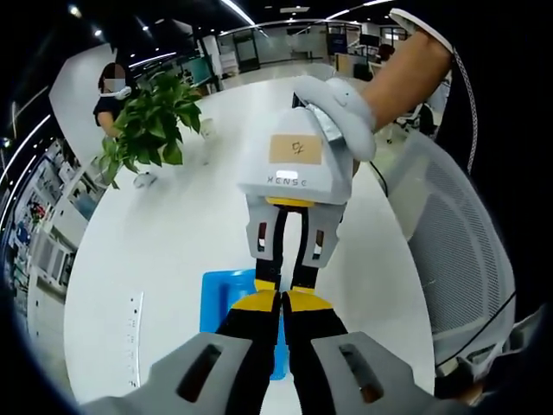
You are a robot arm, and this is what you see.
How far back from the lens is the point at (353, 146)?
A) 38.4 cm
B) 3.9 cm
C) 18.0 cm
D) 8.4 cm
D)
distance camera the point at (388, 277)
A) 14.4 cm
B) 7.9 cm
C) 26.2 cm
C)
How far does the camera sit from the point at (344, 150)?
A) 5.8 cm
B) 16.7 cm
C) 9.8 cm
C)
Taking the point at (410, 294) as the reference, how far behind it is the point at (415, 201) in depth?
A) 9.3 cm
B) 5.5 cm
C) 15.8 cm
A)
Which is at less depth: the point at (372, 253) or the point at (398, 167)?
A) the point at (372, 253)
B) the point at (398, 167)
A)
